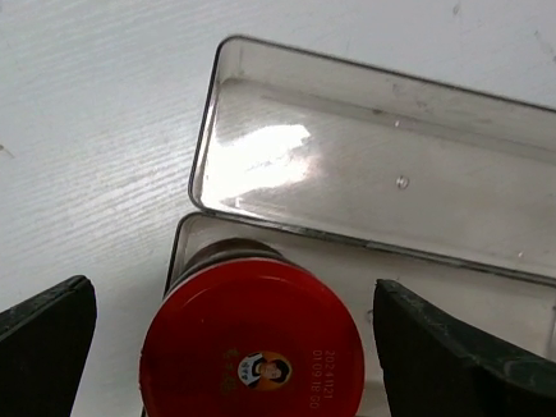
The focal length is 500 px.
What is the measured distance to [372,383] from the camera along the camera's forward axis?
0.29 meters

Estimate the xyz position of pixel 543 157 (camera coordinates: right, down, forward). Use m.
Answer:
(0.154, -0.029, 0.301)

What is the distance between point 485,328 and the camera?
11.64 inches

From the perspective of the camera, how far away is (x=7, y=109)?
261 millimetres

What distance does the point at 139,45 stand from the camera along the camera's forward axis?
10.68 inches

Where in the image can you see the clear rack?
[401, 177]

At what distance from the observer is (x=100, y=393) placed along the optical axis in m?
0.27

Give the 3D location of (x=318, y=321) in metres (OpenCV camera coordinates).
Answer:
(0.012, 0.032, 0.143)

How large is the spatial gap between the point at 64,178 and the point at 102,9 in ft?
0.30

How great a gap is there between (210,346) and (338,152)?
169mm

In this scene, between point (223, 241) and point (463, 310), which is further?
point (463, 310)

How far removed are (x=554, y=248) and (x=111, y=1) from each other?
287 mm

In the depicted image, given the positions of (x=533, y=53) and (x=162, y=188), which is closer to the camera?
(x=162, y=188)

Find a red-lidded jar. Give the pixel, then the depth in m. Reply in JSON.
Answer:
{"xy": [252, 369], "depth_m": 0.141}

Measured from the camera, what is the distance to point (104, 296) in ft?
0.88

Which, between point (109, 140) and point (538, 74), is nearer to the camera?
point (109, 140)

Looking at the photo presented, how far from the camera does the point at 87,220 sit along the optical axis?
0.874 ft

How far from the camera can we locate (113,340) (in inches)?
10.53

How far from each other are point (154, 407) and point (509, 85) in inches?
10.45
